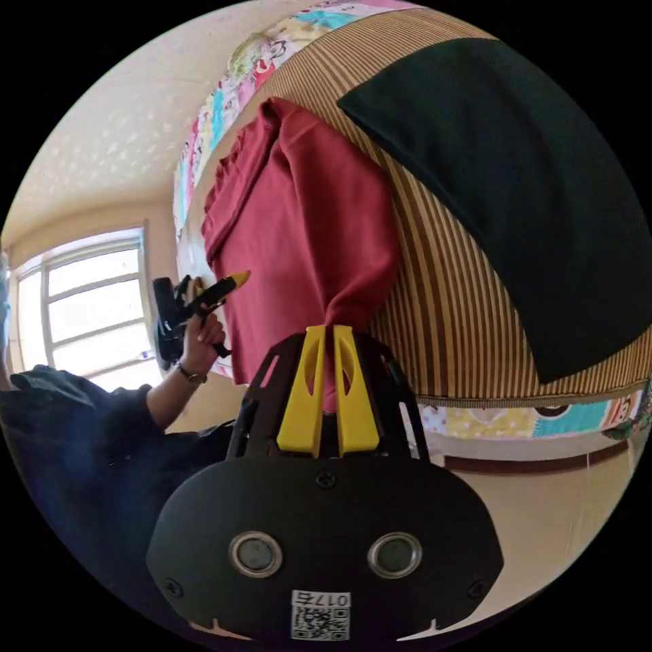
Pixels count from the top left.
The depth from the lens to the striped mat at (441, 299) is 6 inches.
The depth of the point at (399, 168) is 5 inches.
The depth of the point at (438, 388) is 7 inches.
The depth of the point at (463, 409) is 6 inches.
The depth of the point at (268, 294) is 12 inches.
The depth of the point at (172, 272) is 56 inches.
